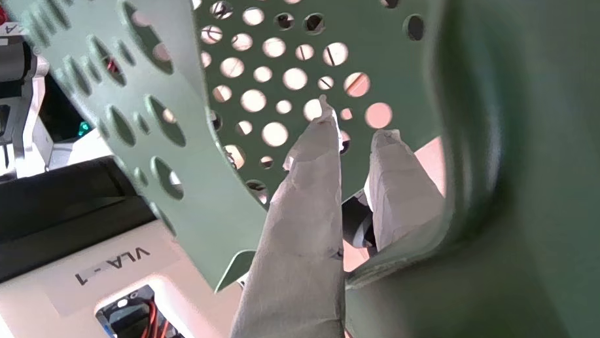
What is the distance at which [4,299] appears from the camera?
33.9 cm

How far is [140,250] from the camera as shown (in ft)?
1.36

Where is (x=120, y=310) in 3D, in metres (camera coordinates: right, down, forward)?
(-0.163, 0.127, 0.390)

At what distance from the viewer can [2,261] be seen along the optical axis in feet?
1.18

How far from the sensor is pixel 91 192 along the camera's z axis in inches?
17.89

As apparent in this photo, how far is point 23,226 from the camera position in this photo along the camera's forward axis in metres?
0.39

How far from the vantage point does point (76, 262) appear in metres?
0.38

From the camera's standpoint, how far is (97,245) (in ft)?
1.31

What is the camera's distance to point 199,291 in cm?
41.5

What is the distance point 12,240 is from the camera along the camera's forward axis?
1.238ft
